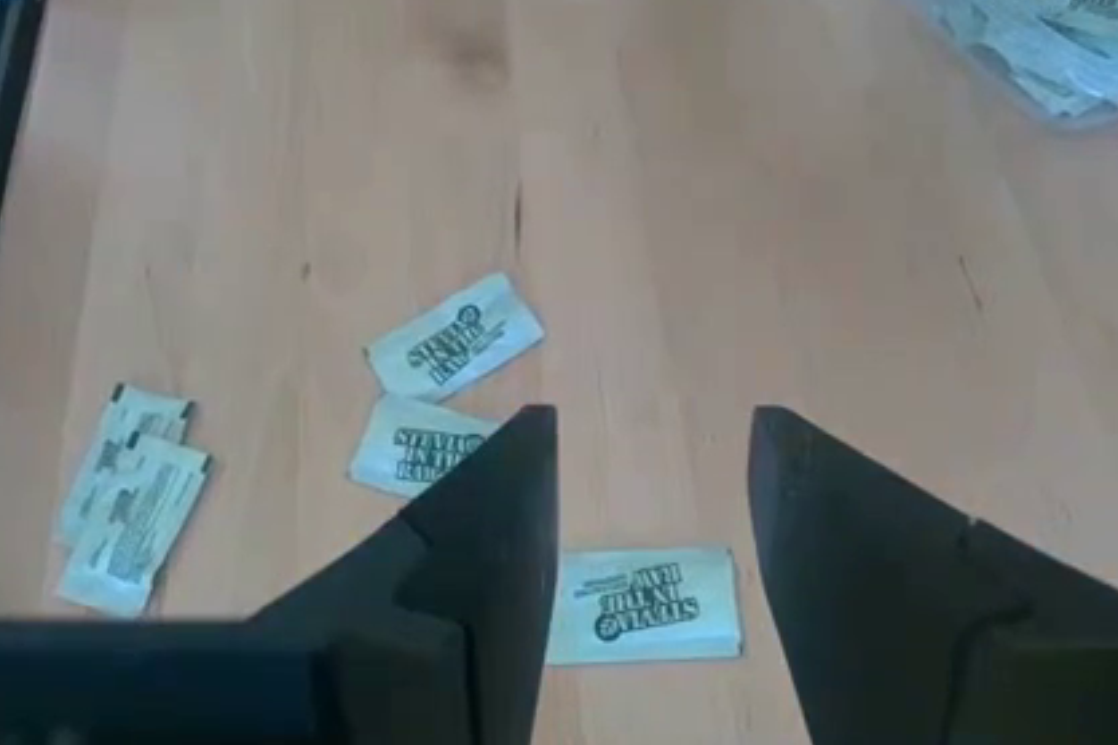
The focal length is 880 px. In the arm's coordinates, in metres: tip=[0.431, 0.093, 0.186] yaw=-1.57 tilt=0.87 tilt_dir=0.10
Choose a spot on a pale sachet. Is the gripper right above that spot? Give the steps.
Pale sachet: at (644, 609)
Spot straight below the gripper: (660, 664)
Gap right in the image ≈ -0.004 m
Gap up in the image ≈ 0.016 m
Image right, in the arm's axes = (cos(yaw), sin(yaw)) = (cos(-1.57), sin(-1.57)) = (0.001, -1.000)
Image up, in the arm's axes = (-sin(yaw), cos(yaw)) = (1.000, 0.001)
Move = gap right × image right + gap up × image up = -0.004 × (0.001, -1.000) + 0.016 × (1.000, 0.001) = (0.016, 0.004) m
Target = tip + move = (0.431, 0.093) + (0.016, 0.004) = (0.447, 0.097) m
Length of the move = √(0.016² + 0.004²) = 0.016 m
Lined up (within 0.02 m)? 0.016 < 0.02, so yes
